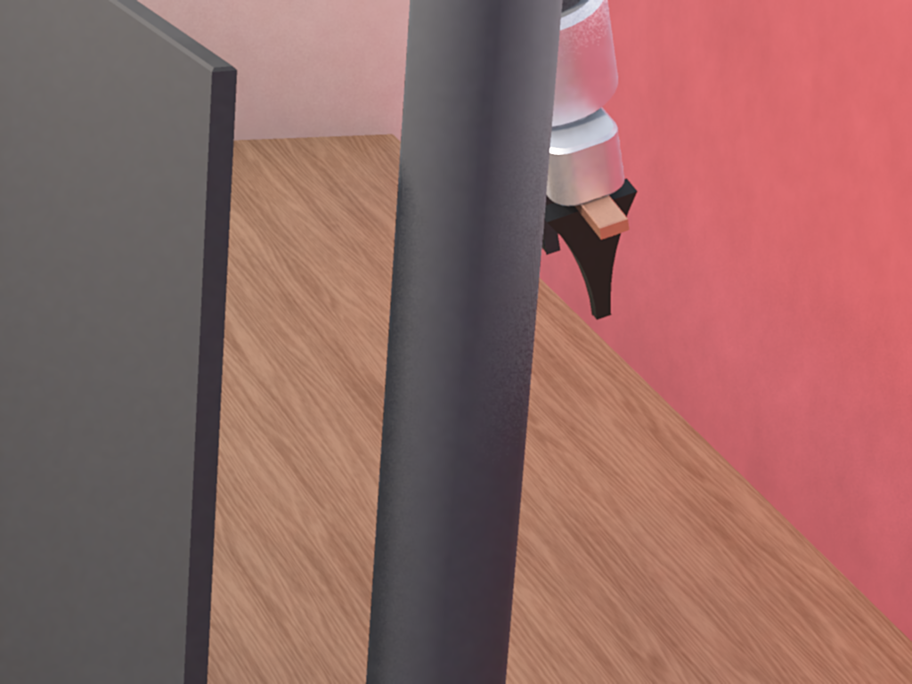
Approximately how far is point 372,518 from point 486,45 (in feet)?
2.700

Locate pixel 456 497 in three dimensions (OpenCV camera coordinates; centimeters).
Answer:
(0.0, 4.6, 98.4)

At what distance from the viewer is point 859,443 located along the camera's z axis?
6.318 feet

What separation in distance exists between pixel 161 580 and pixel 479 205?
0.165 meters

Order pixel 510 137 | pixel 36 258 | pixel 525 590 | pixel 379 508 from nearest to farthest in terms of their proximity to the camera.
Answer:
1. pixel 510 137
2. pixel 379 508
3. pixel 36 258
4. pixel 525 590

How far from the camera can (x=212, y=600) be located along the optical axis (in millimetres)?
1627

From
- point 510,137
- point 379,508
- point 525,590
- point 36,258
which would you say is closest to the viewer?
point 510,137

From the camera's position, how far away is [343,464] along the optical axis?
179.6 centimetres

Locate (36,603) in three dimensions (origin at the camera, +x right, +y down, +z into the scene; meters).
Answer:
(-0.143, 0.089, 1.121)

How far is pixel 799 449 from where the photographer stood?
200.3cm

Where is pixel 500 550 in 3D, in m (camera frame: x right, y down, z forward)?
(0.013, 0.063, 0.999)

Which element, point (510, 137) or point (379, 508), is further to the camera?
point (379, 508)

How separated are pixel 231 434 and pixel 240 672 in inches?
11.33

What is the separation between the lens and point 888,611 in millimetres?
1904

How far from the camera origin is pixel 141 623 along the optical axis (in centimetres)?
103.7

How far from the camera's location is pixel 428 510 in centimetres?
98.7

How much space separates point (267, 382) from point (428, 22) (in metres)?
0.976

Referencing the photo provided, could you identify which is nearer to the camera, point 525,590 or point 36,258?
point 36,258

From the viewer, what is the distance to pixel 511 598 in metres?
1.018

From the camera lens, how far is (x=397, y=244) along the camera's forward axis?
3.185 ft

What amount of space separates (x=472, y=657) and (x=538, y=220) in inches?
5.54

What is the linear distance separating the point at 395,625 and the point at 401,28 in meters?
1.356
